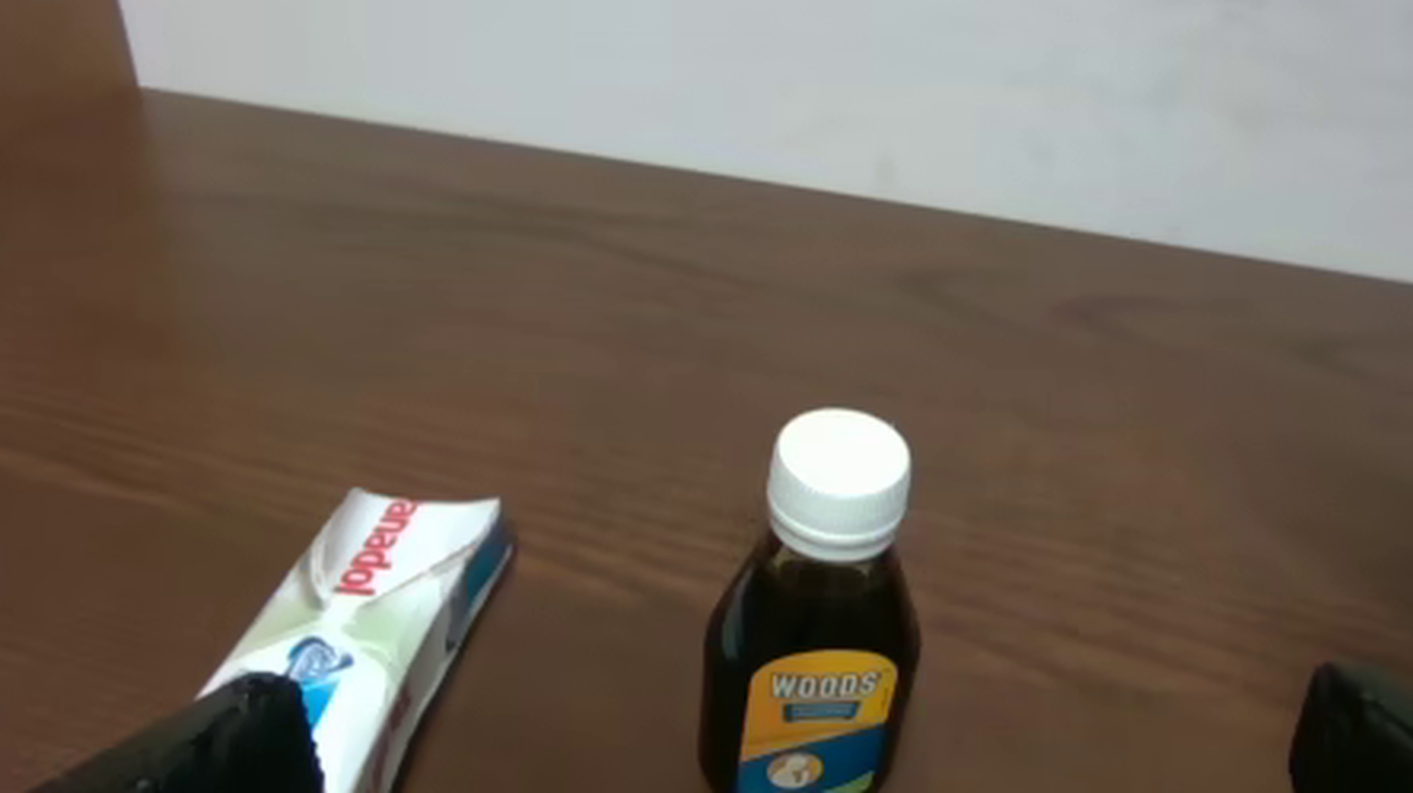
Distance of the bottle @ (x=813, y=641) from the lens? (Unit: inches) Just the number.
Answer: 9.1
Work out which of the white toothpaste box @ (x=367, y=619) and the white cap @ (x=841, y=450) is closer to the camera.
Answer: white cap
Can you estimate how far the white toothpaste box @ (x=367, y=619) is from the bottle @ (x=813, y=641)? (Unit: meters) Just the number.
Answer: 0.124
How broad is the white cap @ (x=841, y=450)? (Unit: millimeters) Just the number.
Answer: 30
